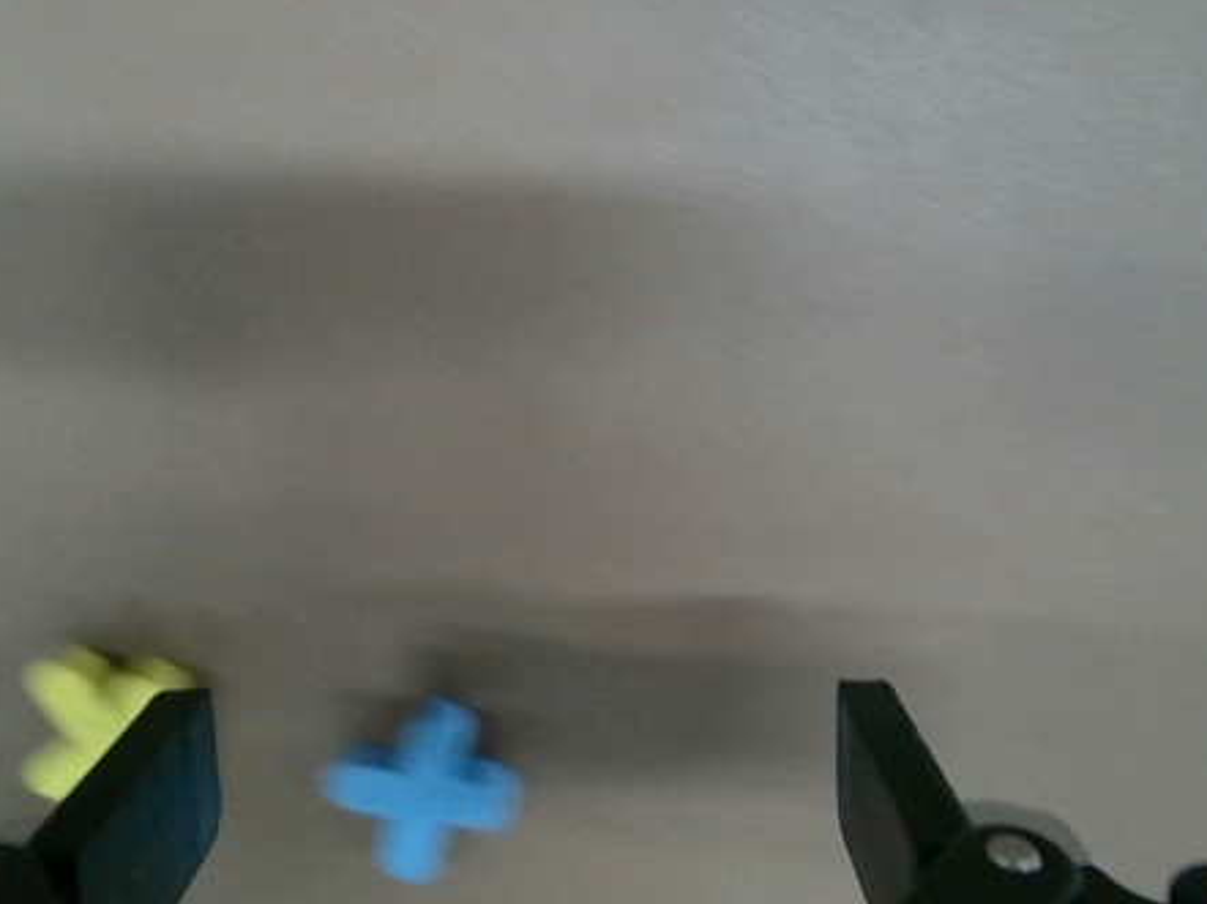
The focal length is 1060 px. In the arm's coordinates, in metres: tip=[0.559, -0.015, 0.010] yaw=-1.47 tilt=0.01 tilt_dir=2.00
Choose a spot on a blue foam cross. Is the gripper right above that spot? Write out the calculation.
Blue foam cross: at (424, 790)
Spot straight below the gripper: (532, 659)
Offset right in the image ≈ -0.018 m
Offset up in the image ≈ -0.020 m
Image right, in the arm's axes = (cos(yaw), sin(yaw)) = (cos(-1.47), sin(-1.47)) = (0.101, -0.995)
Image up, in the arm's axes = (-sin(yaw), cos(yaw)) = (0.995, 0.101)
Move = offset right × image right + offset up × image up = -0.018 × (0.101, -0.995) + (-0.020) × (0.995, 0.101) = (-0.022, 0.016) m
New position = tip + move = (0.559, -0.015) + (-0.022, 0.016) = (0.537, 0.001) m
Length of the move = √((-0.022)² + 0.016²) = 0.027 m
Lined up (within 0.02 m)? 0.027 ≥ 0.02, so no
